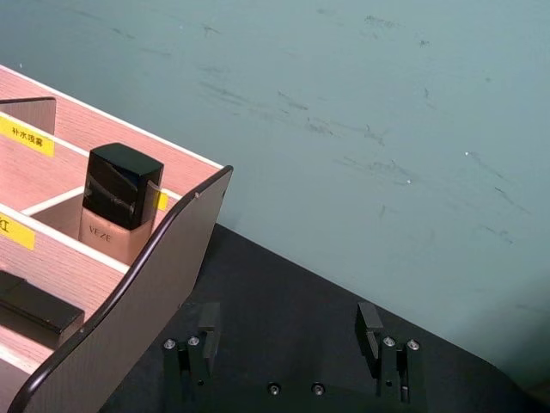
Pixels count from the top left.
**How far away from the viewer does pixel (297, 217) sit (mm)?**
Estimated at 437 mm.

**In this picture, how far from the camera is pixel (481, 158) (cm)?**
Approximately 34.9 cm.

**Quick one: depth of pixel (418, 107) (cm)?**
Approximately 35.0 cm.

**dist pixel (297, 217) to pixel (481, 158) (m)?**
roughly 0.214 m

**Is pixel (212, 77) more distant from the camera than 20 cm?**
yes

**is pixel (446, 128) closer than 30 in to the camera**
yes

